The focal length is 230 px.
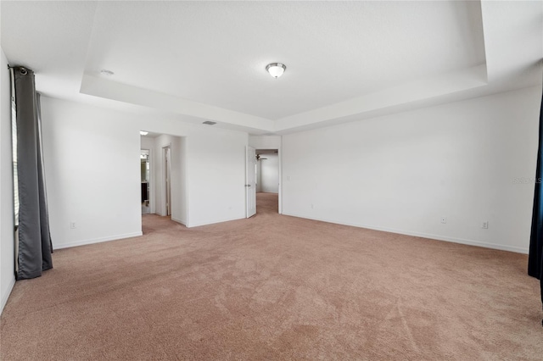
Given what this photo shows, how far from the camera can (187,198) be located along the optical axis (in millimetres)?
5496

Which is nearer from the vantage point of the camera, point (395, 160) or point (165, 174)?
point (395, 160)

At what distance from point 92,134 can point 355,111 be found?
16.7 feet

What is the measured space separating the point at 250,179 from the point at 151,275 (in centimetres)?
437

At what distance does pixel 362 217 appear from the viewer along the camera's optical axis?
5.38 metres

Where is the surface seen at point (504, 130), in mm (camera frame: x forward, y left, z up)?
(3668, -3789, 821)

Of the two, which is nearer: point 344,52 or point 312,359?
point 312,359

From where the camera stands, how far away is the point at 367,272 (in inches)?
114

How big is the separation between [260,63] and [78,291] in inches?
137

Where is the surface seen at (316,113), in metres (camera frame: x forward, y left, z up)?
(5.36, -1.08, 1.60)

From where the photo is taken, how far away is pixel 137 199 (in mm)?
4699

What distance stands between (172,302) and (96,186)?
325 cm

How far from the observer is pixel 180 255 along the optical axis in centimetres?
352

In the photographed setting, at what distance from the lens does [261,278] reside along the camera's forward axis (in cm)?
273

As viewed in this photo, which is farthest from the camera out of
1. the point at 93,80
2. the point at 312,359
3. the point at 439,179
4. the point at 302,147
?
the point at 302,147

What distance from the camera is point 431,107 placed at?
14.2ft

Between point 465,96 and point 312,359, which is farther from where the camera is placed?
point 465,96

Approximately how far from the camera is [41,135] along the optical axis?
351cm

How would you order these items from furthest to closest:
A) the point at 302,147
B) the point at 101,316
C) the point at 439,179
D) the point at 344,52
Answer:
1. the point at 302,147
2. the point at 439,179
3. the point at 344,52
4. the point at 101,316

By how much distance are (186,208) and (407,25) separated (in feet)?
17.4

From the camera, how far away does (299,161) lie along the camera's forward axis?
6.75m

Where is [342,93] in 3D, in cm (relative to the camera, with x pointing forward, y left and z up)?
(433, -136, 167)

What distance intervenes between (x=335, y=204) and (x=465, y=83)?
3.49m
